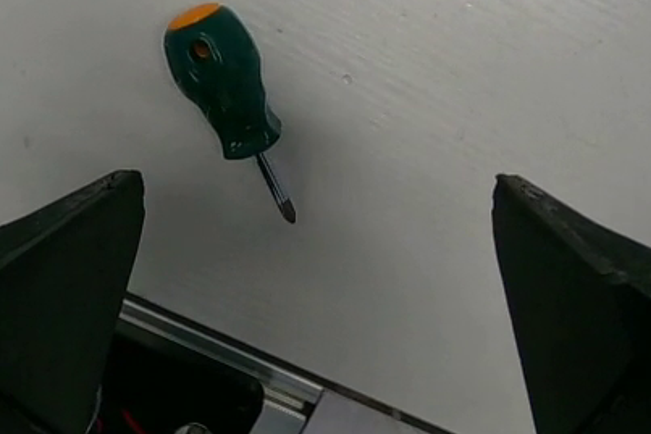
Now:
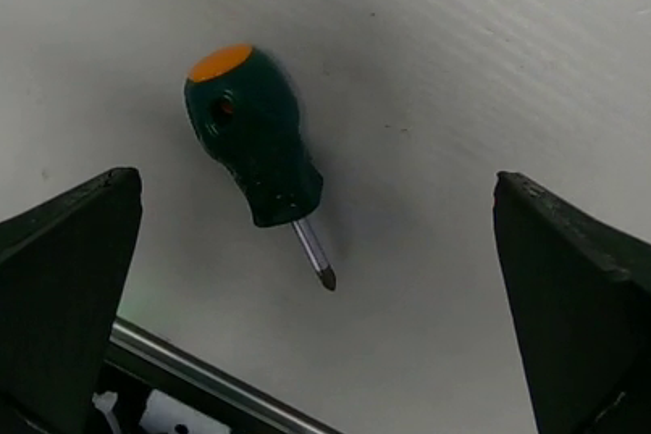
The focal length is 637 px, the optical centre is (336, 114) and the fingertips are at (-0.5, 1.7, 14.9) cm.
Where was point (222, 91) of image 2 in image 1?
[198, 34]
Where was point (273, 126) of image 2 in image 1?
[241, 69]
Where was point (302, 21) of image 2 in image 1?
out of view
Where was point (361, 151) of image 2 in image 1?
[311, 94]
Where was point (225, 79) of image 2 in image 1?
[199, 27]
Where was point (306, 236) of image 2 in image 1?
[268, 167]
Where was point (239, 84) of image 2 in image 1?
[211, 32]
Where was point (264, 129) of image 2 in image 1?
[233, 71]
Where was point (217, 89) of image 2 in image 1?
[194, 33]
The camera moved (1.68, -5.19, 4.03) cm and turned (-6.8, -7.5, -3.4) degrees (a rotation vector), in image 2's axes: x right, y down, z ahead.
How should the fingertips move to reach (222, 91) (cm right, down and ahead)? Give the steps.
Match in image 1: (198, 34)
Lens distortion: small
Without the rotation = (198, 34) rotated by (6.8, 7.5, 3.4) degrees = (288, -48)
Parallax in y = -48 − 91 = -139 px
Pixels from centre = -48 − 114 = -162 px
Depth = (focal length × move down − pixels from centre × move ahead) ÷ parallax = (637 × (-5.19) − (-162) × 4.03) ÷ (-139) = (-3306.03 − (-652.86)) ÷ (-139) = -2653.17 ÷ (-139) = 19.1 cm
Right of the camera = (x − centre x) × depth ÷ focal length = (222 − 336) × 19.1 ÷ 637 = -3.4 cm
Down from the camera = (y − centre y) × depth ÷ focal length = (91 − 114) × 19.1 ÷ 637 = -0.7 cm
From the fingertips = (right, down, depth) − fingertips = (-3.4, -0.7, 19.1) − (-0.5, 1.7, 14.9) = (-2.9, -2.4, 4.2) cm
If I closed now, would that point be between the fingertips? no
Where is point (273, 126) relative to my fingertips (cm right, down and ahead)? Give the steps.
Match in image 1: (241, 69)
Lens distortion: small
Without the rotation = (241, 69) rotated by (6.8, 7.5, 3.4) degrees = (329, -10)
Parallax in y = -10 − 126 = -136 px
Pixels from centre = -10 − 114 = -124 px
Depth = (focal length × move down − pixels from centre × move ahead) ÷ parallax = (637 × (-5.19) − (-124) × 4.03) ÷ (-136) = (-3306.03 − (-499.72)) ÷ (-136) = -2806.31 ÷ (-136) = 20.6 cm
Right of the camera = (x − centre x) × depth ÷ focal length = (273 − 336) × 20.6 ÷ 637 = -2.0 cm
Down from the camera = (y − centre y) × depth ÷ focal length = (126 − 114) × 20.6 ÷ 637 = 0.4 cm
From the fingertips = (right, down, depth) − fingertips = (-2.0, 0.4, 20.6) − (-0.5, 1.7, 14.9) = (-1.5, -1.3, 5.7) cm
If I closed now, would that point be between the fingertips? no
